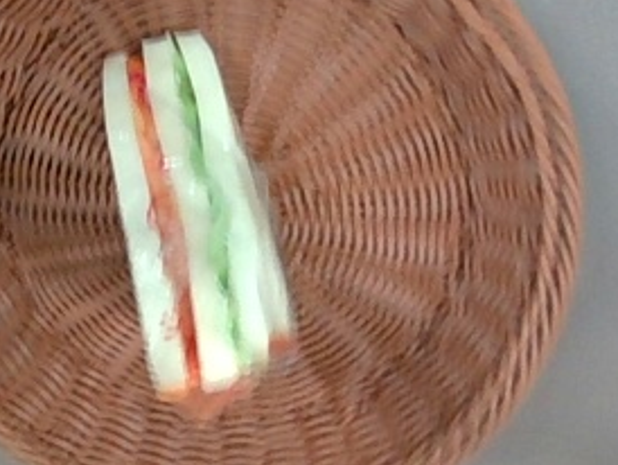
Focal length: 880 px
Out of the point at column 237, row 154 and the point at column 549, row 416, the one further from the camera is the point at column 549, row 416.
The estimated depth of the point at column 479, row 332 from the camera is 39 cm.
The Euclidean distance from the point at column 5, row 222 to the point at column 564, row 159 measures 25 cm.
